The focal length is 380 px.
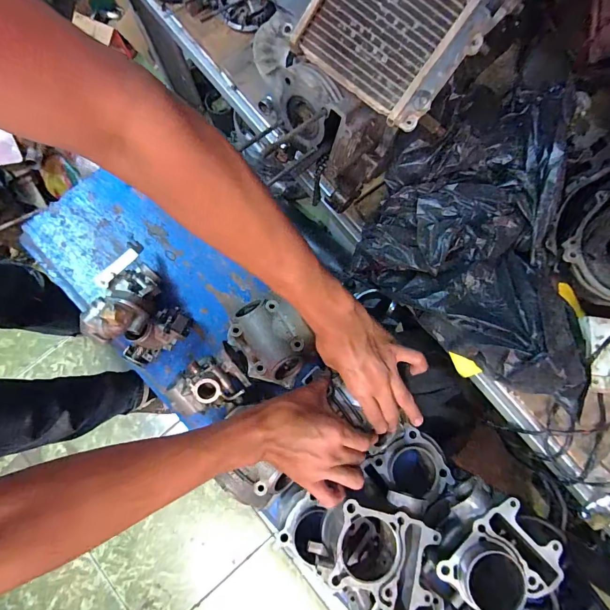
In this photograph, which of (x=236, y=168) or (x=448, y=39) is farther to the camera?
(x=448, y=39)

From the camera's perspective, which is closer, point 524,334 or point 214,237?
point 214,237

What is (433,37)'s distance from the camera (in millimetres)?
403

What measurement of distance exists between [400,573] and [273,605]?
2.654 ft

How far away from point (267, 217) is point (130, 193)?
47.5 cm

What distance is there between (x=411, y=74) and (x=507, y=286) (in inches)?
12.15

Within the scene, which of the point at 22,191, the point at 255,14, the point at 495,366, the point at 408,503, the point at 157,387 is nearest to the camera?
the point at 408,503

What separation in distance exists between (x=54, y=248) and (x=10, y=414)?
0.886 ft

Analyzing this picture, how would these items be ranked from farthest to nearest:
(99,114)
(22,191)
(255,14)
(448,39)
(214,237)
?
(22,191) > (255,14) > (448,39) > (214,237) > (99,114)

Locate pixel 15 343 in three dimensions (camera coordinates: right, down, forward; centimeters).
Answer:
(-83.3, 11.1, 108.1)

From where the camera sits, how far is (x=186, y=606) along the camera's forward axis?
955 mm

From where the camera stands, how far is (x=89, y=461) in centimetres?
31.3

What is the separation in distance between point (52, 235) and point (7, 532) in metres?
0.519

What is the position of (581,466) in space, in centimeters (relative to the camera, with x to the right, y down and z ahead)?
(40.9, 23.9, 55.6)

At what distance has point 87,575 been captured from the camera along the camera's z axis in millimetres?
970

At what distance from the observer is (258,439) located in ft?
1.270

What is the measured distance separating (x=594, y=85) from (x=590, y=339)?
0.387m

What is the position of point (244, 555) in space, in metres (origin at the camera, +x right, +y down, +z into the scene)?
(-0.159, 0.658, 0.985)

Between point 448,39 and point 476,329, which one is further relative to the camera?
point 476,329

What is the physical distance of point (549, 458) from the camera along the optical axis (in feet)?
1.886

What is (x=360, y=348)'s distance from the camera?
15.65 inches

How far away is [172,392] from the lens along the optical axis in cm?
54.0

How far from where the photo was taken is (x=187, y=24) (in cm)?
70.5
